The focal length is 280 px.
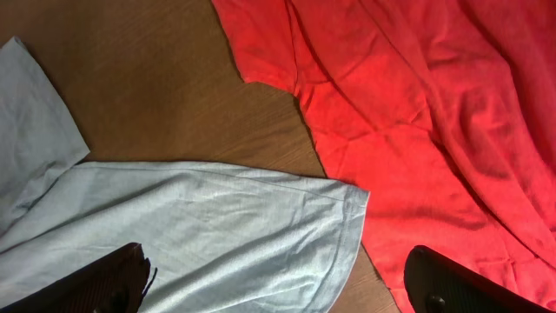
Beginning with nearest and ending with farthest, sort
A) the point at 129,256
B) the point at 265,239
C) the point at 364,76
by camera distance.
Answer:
the point at 129,256 → the point at 364,76 → the point at 265,239

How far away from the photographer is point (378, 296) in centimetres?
30.6

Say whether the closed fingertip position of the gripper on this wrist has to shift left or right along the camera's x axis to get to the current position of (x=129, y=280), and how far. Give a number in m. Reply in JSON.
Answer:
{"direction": "left", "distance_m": 0.044}

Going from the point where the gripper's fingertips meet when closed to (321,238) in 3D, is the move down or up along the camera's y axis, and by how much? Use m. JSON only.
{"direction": "down", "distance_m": 0.055}

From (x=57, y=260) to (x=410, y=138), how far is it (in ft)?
1.397

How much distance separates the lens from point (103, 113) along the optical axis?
32.5 cm

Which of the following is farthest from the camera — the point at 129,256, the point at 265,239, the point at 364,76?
the point at 265,239

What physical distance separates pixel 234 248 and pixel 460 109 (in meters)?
0.281

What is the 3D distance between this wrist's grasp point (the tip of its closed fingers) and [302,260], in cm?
22.9

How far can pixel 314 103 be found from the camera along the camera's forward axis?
303 millimetres

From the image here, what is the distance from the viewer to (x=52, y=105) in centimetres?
33.1

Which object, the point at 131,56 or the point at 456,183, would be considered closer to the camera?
the point at 456,183

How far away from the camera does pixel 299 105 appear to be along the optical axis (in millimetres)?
308

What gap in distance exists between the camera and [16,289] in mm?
338

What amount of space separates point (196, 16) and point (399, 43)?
0.219m

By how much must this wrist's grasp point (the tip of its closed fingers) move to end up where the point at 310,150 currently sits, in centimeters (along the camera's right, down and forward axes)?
(3.8, -4.0, 21.3)

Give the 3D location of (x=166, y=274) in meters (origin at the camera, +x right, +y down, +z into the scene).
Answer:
(-0.125, 0.136, 0.321)

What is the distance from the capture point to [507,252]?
0.284m

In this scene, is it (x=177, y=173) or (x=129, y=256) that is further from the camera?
(x=177, y=173)

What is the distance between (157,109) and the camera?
32.0 cm

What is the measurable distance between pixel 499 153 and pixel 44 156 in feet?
1.655

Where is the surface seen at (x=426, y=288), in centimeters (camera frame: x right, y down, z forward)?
(4.5, 3.9, 8.3)

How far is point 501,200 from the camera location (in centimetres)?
27.6

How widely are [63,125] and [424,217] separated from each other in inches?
16.53

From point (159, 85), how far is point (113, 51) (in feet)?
0.224

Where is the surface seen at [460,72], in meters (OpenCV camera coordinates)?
(0.191, -0.085, 0.288)
